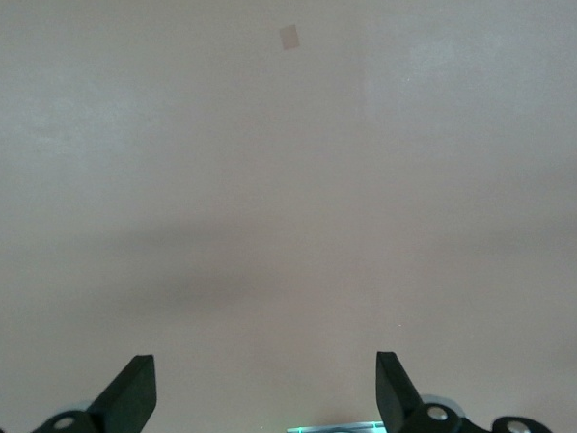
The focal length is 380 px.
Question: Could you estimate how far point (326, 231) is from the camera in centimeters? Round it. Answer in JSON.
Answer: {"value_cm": 58}

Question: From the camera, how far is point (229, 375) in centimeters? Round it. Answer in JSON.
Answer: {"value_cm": 64}

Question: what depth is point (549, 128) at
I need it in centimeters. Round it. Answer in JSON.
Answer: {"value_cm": 53}

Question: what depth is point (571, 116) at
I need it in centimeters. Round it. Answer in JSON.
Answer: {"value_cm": 53}

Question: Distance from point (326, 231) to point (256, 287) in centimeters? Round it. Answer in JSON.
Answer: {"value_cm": 15}

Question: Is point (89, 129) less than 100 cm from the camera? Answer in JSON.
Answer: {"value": true}

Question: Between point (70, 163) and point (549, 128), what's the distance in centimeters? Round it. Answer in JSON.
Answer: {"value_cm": 71}

